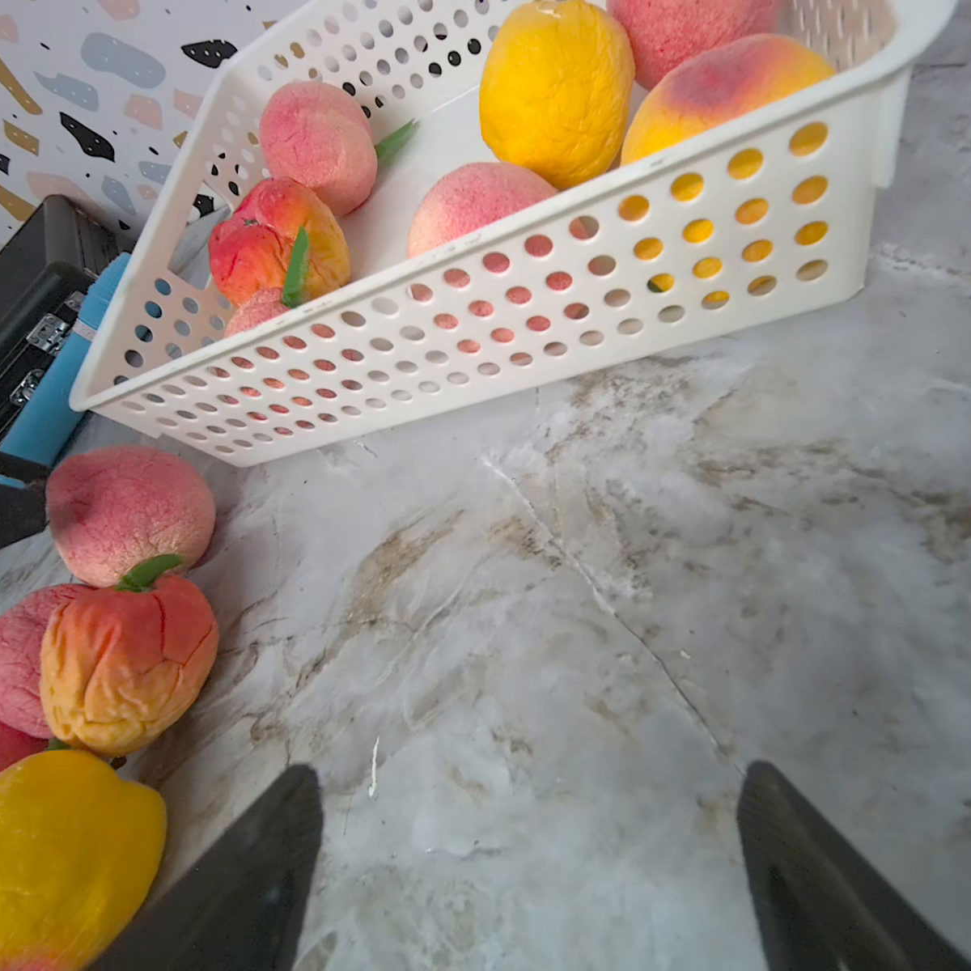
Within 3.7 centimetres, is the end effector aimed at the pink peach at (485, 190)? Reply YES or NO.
NO
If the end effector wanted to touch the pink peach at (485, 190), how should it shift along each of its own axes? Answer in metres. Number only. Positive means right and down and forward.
(-0.017, -0.088, 0.149)
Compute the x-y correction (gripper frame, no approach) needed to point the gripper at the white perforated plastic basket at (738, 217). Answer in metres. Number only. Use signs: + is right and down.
(0.057, -0.082)
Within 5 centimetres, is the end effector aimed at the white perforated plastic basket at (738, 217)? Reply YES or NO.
NO
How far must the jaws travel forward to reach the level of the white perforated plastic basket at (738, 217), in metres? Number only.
0.107
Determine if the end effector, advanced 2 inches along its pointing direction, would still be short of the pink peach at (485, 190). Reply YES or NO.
YES
